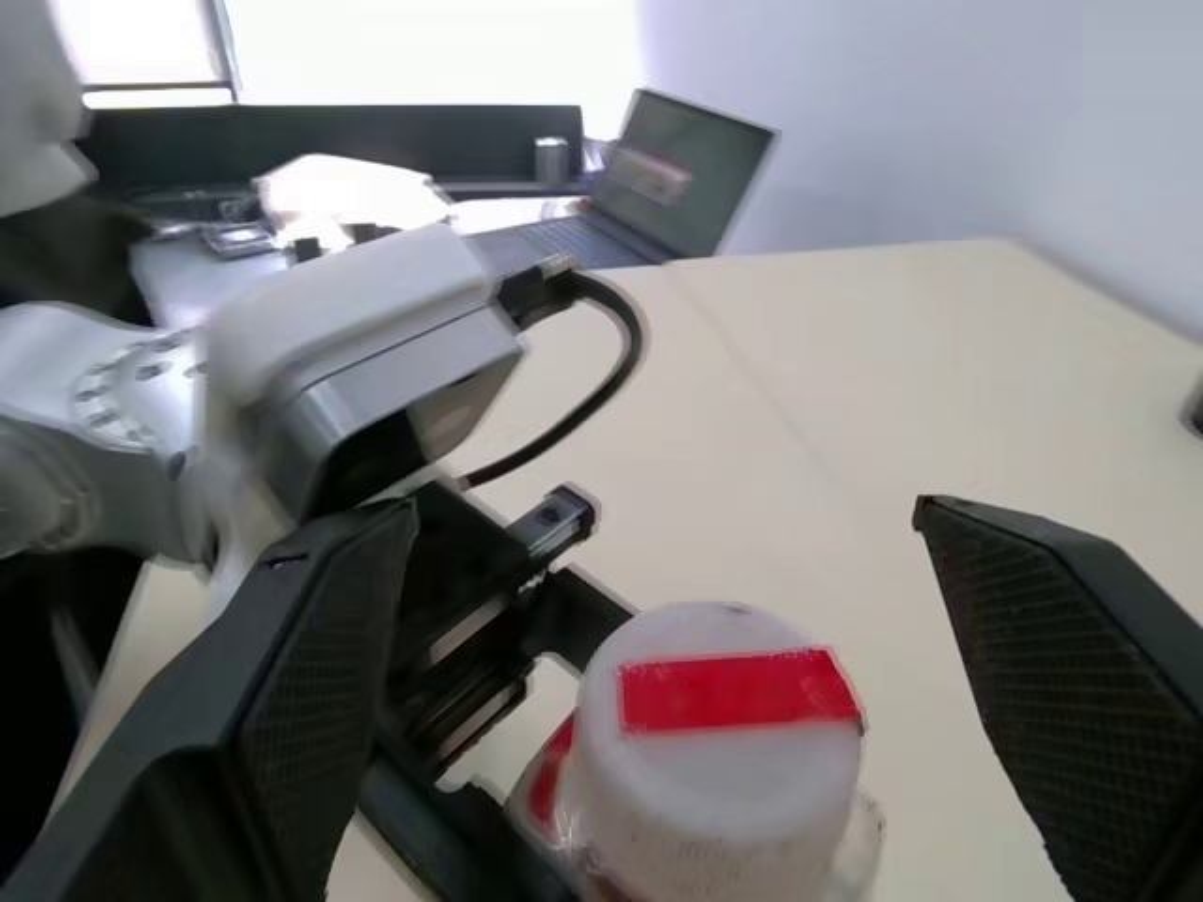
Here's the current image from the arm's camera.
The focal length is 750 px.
Q: What is the length of the red label strip at (x=782, y=686) at its widest or tallest, whichever is longer?
A: The object referred to as the red label strip at (x=782, y=686) is roughly 32 mm long.
Q: Checking: how far is the red label strip at (x=782, y=686) from my camera right now?
A: The camera sees the red label strip at (x=782, y=686) at a depth of 104 mm.
